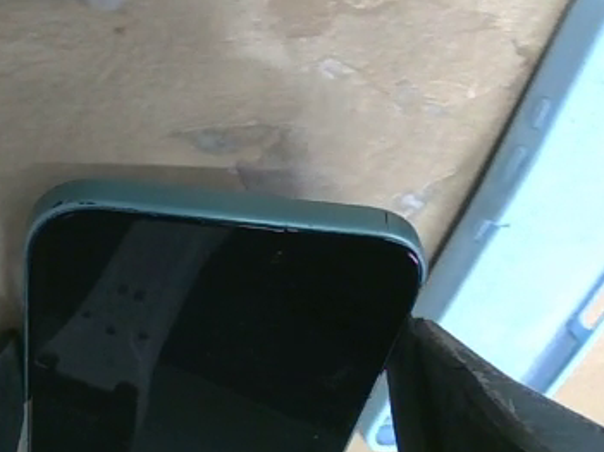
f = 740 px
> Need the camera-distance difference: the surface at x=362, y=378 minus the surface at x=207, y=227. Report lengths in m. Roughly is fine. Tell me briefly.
Roughly 0.03 meters farther from the camera.
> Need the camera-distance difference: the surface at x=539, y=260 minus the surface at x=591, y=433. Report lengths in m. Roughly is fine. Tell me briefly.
Roughly 0.13 meters farther from the camera.
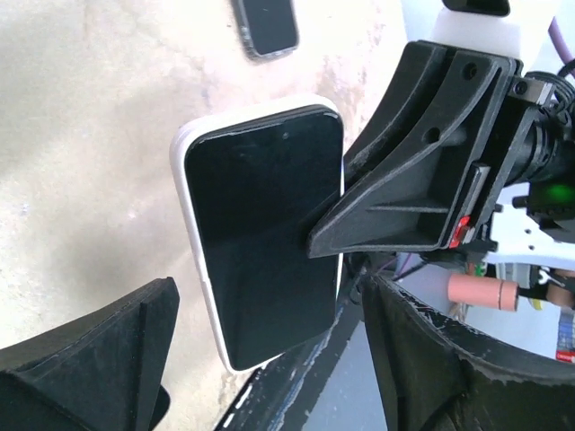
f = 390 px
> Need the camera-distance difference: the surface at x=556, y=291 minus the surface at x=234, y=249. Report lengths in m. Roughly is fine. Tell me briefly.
Roughly 1.20 meters farther from the camera.
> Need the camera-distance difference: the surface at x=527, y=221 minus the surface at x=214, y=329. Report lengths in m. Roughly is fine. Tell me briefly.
Roughly 0.24 meters farther from the camera.
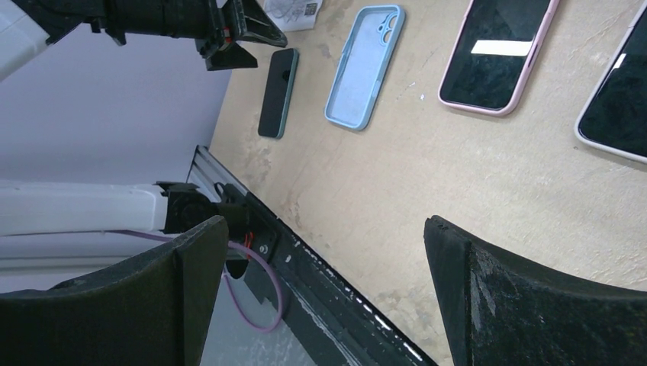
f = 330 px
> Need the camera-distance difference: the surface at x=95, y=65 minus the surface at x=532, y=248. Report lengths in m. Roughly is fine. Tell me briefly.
Roughly 0.32 meters farther from the camera.
